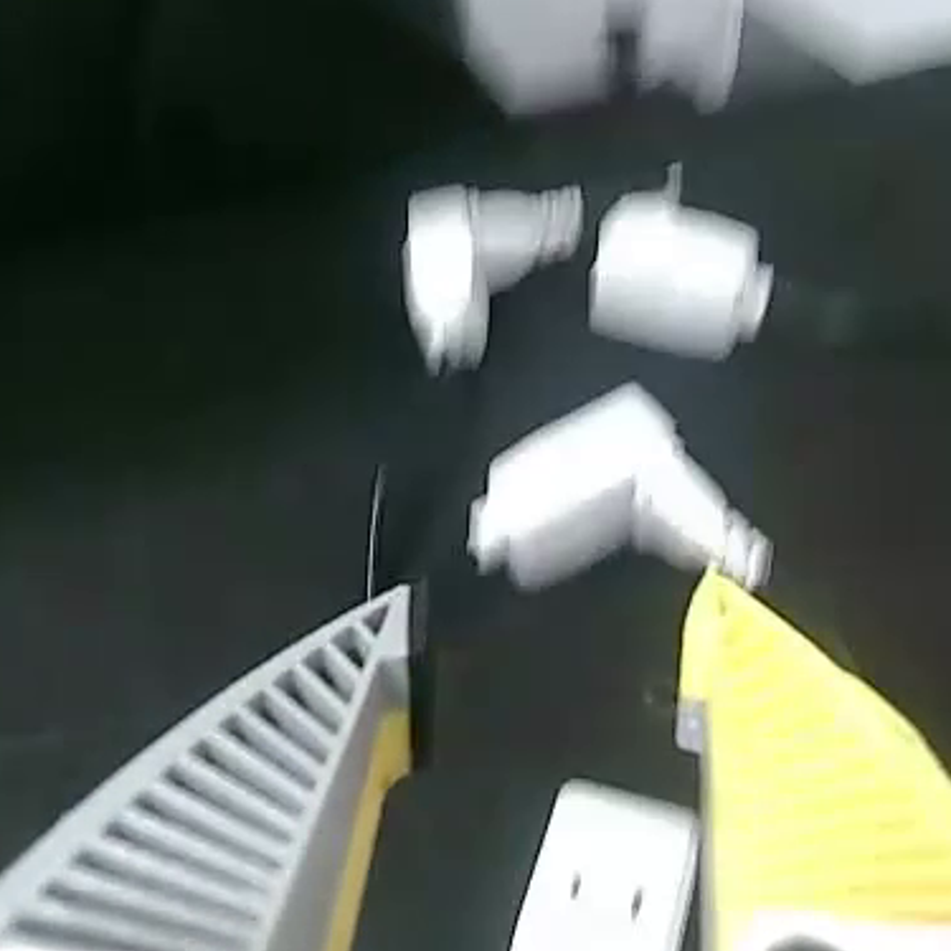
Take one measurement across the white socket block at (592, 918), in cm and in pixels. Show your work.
Actual span ≈ 3.1 cm
Edges: (523, 901), (681, 941)
Apparent span = √((681 − 523)² + (941 − 901)²) = 163 px
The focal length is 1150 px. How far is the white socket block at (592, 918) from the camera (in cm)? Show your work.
Distance = focal length × actual span / apparent span = 1150 × 3.1 / 163 = 21.9 cm
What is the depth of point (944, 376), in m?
0.327
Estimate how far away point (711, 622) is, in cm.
11.9
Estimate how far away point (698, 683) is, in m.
0.112
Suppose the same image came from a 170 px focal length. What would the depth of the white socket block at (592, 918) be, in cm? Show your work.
Distance = focal length × actual span / apparent span = 170 × 3.1 / 163 = 3.2 cm
